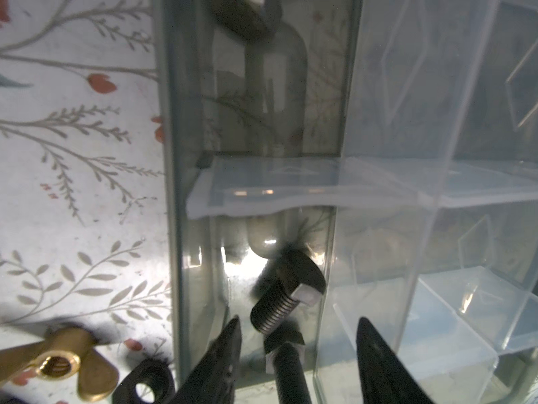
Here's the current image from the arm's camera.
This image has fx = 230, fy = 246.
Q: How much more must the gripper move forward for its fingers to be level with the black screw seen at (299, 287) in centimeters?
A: 1.2
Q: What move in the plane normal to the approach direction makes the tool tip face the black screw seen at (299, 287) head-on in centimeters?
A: right: 0.1, up: 1.2
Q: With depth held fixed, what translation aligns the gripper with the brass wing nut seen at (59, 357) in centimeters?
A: left: 10.7, down: 1.6
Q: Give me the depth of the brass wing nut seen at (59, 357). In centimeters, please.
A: 10.2
